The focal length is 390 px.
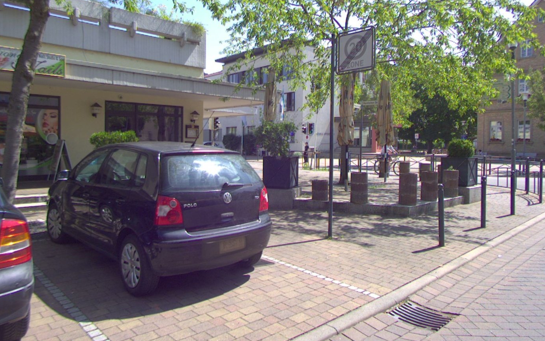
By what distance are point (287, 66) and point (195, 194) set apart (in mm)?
9174

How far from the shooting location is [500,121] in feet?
139

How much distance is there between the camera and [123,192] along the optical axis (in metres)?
4.02

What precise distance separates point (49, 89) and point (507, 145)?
43250 millimetres

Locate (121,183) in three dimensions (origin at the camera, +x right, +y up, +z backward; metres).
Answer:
(-1.65, -0.14, -4.18)

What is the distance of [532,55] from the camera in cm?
3956

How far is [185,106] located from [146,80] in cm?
330

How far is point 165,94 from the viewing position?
42.4 ft

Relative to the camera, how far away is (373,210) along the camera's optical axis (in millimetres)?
8216

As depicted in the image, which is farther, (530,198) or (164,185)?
(530,198)

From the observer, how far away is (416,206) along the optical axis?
26.6ft

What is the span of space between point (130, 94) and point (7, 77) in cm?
376

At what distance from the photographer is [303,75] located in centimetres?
1411

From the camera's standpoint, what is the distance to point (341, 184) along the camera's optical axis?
12057mm

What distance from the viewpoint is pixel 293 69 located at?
1176cm

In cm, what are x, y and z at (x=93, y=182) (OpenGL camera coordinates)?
(-217, -14, -463)

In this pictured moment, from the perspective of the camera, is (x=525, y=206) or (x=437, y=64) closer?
(x=525, y=206)

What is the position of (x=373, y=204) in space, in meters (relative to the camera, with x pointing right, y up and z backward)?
(2.05, -0.65, -8.21)

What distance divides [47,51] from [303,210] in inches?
339

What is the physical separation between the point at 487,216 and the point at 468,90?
332 cm

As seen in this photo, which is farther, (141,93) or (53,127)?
(141,93)

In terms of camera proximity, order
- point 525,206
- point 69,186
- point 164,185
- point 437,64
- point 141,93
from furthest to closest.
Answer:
point 141,93, point 437,64, point 525,206, point 69,186, point 164,185

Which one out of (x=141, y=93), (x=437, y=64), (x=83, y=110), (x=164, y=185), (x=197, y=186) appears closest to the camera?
(x=164, y=185)
